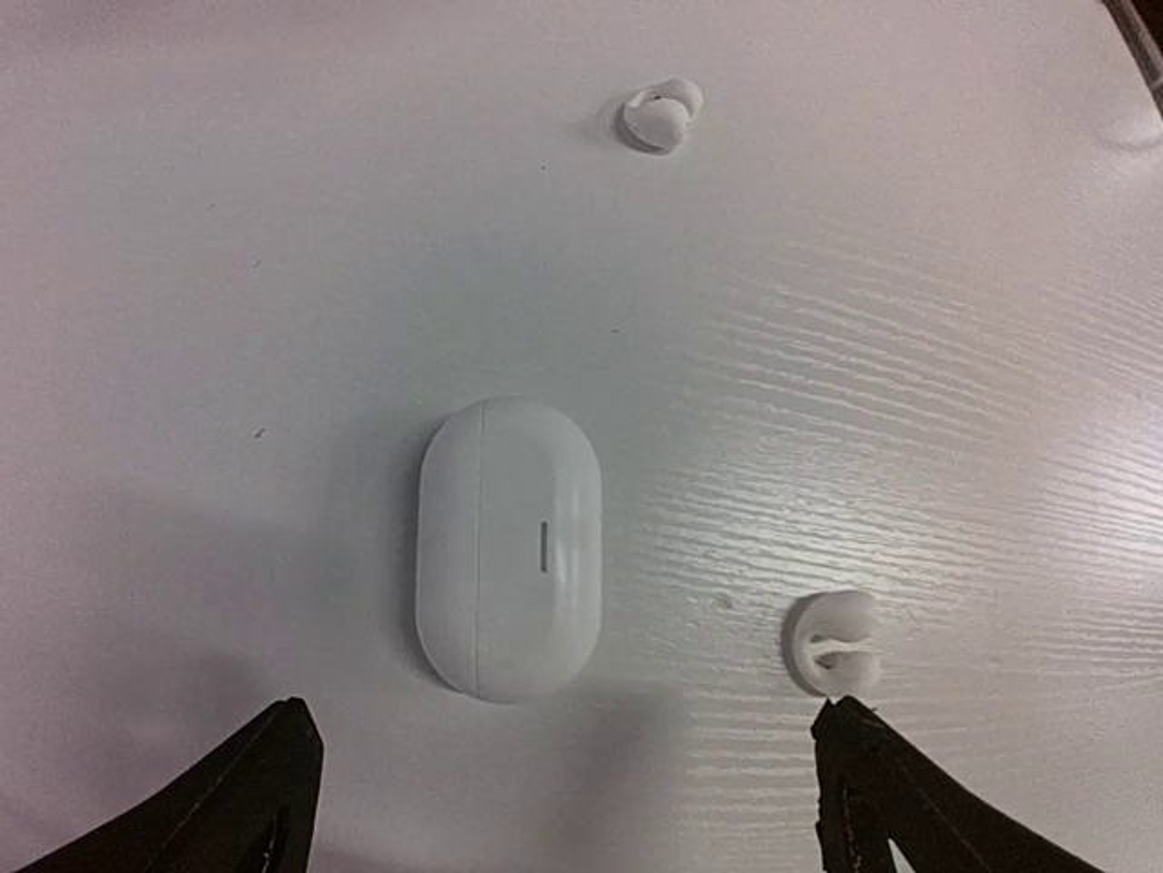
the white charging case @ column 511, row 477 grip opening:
4cm
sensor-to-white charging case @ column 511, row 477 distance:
13cm
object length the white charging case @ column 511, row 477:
7cm
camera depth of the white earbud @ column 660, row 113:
17cm
